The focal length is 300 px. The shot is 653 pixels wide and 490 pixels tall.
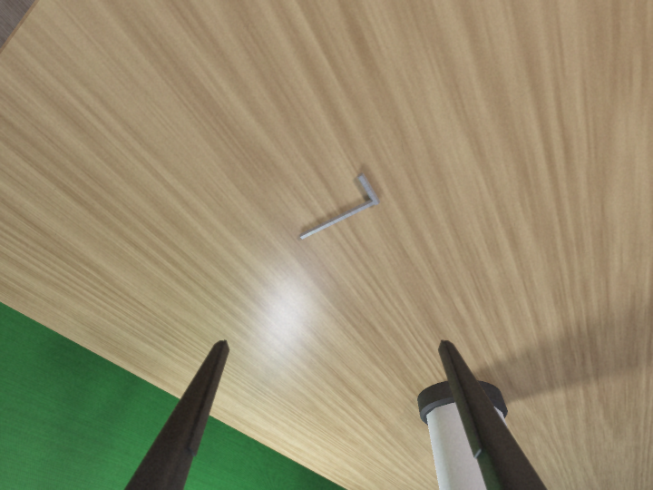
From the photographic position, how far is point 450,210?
7.23 inches

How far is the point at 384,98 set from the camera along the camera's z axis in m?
0.146

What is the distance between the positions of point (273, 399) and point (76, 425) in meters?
0.313

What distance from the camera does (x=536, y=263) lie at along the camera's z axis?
0.205 metres

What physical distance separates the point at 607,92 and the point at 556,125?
2.2cm

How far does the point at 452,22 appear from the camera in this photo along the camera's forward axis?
0.126 metres

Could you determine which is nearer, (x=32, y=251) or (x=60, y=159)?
(x=60, y=159)

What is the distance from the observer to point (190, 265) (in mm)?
229

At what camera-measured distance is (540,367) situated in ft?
0.940

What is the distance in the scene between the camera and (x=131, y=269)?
0.778 ft

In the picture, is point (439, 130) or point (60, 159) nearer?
point (439, 130)

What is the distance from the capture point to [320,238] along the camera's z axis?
0.669ft

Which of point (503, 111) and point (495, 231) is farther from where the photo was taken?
point (495, 231)

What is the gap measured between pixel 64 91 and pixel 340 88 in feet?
0.468

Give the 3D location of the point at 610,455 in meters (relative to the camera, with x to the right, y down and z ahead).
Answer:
(0.395, 0.293, 0.413)

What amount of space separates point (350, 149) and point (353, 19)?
0.186 ft

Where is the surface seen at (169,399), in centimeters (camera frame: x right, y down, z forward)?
(-29.7, 29.2, 56.1)
